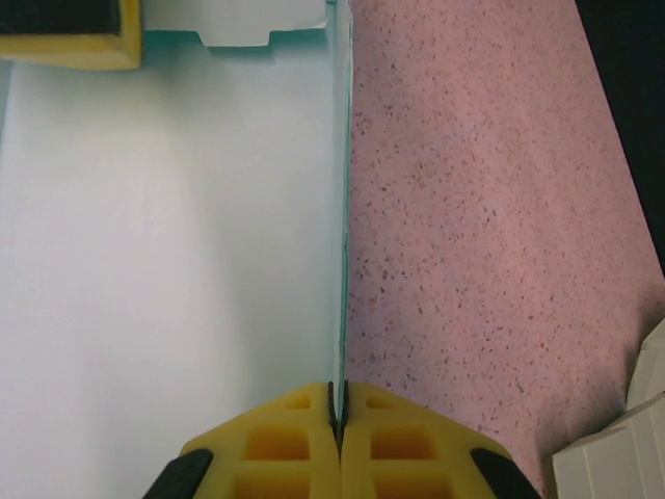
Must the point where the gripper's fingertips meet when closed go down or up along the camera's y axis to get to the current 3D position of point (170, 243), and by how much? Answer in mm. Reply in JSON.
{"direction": "up", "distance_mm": 38}

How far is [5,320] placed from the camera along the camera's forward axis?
11.2 centimetres

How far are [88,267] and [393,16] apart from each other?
0.712 feet

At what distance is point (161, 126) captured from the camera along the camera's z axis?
128 mm

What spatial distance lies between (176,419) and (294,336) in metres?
0.04

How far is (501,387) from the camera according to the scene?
23.4 cm

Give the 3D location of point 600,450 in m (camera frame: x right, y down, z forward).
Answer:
(0.185, 0.137, 0.280)

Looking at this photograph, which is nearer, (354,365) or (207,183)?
(207,183)

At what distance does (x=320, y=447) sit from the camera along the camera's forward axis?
0.209 ft

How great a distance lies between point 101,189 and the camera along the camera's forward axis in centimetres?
12.4

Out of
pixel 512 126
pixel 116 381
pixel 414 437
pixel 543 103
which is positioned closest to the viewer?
pixel 414 437

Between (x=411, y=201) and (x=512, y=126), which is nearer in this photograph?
(x=411, y=201)

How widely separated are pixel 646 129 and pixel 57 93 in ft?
1.57

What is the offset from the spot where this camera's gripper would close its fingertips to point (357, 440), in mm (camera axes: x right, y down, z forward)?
(2, -4, -27)

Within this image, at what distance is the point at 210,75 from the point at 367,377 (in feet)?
0.45

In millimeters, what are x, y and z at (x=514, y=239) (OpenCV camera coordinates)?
(120, -9, 269)

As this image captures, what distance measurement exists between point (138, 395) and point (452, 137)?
0.22 metres

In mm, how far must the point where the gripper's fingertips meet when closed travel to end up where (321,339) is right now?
31

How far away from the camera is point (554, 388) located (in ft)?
0.87

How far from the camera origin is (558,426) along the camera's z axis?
259mm

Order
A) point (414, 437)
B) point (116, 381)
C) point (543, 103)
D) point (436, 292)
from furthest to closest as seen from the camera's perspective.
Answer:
point (543, 103) → point (436, 292) → point (116, 381) → point (414, 437)

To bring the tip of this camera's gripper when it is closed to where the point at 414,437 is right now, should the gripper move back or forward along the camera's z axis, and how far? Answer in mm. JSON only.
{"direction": "back", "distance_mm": 23}

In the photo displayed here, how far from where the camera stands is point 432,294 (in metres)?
0.21

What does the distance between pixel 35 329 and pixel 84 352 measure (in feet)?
0.05

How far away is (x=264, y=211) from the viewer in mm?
127

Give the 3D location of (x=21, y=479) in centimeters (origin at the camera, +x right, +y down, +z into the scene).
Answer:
(-8.3, 6.0, 10.7)

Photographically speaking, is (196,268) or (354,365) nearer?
(196,268)
